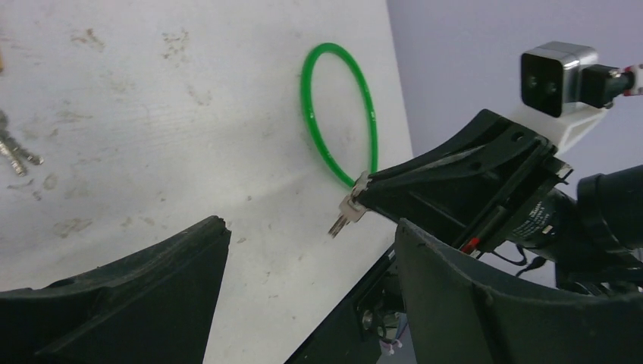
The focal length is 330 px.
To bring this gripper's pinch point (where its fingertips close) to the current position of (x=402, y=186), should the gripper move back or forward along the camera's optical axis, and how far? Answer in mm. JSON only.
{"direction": "forward", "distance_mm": 72}

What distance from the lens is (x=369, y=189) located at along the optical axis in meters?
0.222

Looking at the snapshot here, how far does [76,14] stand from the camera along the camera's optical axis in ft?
0.752

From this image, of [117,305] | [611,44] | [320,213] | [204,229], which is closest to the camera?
[117,305]

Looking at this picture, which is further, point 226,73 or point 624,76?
point 226,73

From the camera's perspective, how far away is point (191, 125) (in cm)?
29.7

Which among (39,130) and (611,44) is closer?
(39,130)

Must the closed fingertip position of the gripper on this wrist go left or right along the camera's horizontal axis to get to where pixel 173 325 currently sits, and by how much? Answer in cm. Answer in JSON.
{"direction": "left", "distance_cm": 3.8}

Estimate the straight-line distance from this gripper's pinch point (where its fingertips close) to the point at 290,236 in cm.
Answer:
25.1

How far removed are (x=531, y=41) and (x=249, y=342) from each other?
675 mm

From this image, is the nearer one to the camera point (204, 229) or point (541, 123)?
point (204, 229)

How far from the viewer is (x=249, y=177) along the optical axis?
0.348m

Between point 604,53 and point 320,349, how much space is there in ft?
2.148

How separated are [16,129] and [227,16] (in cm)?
21.7

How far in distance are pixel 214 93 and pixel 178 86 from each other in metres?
0.037

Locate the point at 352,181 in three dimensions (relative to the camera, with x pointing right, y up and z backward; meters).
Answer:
(0.049, 0.007, -0.486)

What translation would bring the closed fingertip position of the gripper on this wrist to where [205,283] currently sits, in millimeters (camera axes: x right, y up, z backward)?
(-37, -19, 28)

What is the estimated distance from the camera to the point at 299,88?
425mm

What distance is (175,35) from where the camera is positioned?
0.949 ft

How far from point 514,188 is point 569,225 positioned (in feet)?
0.235

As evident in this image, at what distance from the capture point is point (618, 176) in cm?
23.1

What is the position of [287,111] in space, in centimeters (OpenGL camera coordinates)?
(-3.9, 9.1, -40.4)

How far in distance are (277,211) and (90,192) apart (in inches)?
7.45

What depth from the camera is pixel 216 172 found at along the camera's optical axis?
0.316 m

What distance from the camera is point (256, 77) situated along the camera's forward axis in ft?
1.198

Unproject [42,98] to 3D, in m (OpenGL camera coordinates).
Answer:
(-0.180, 0.057, -0.211)

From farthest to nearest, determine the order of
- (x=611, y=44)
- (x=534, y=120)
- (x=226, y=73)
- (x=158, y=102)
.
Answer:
(x=611, y=44) → (x=226, y=73) → (x=158, y=102) → (x=534, y=120)
